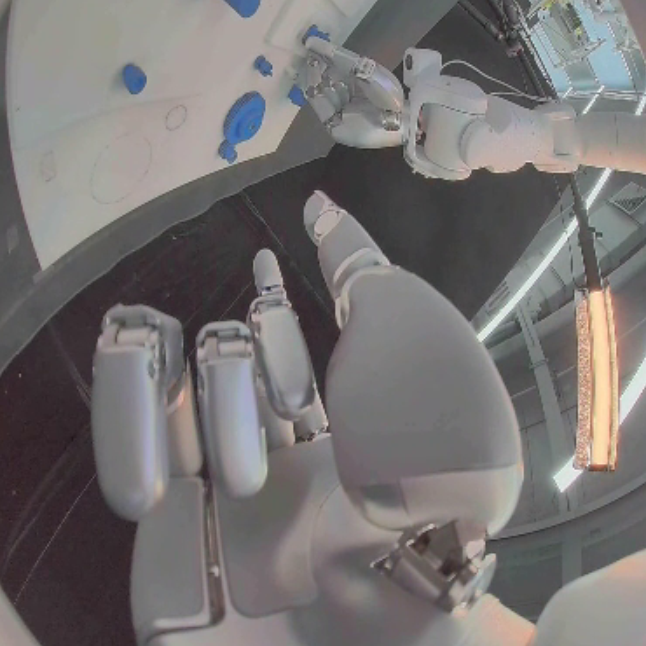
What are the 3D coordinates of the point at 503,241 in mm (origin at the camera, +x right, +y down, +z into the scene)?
(995, -343, 1029)

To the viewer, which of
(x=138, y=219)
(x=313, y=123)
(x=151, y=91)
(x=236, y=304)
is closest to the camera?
(x=151, y=91)

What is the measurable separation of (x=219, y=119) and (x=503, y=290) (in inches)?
133.85

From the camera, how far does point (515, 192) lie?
91.9 centimetres

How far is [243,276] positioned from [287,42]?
2.507 feet

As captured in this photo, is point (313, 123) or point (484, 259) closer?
point (313, 123)

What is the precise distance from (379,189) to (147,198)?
92.2 centimetres

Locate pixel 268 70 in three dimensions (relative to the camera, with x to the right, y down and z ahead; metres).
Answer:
(-0.062, -0.213, 0.189)

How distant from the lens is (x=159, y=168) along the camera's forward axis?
0.194m

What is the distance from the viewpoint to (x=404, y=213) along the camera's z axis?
3.215 ft

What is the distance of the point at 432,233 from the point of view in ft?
3.327

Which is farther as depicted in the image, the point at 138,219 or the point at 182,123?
the point at 138,219

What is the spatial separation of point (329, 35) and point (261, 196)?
0.780 metres

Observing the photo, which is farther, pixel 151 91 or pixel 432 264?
pixel 432 264

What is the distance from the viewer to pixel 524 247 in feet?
3.369

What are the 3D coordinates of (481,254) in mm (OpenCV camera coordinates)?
(840, -282, 1056)

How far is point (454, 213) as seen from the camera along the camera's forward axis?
0.975m

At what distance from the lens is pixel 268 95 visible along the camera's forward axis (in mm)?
251

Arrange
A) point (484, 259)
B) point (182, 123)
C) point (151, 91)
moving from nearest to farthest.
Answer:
point (151, 91) < point (182, 123) < point (484, 259)

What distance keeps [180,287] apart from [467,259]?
129.9 cm

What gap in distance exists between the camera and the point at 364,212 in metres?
0.978

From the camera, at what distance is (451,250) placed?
1.047 m

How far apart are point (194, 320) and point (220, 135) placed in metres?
0.619
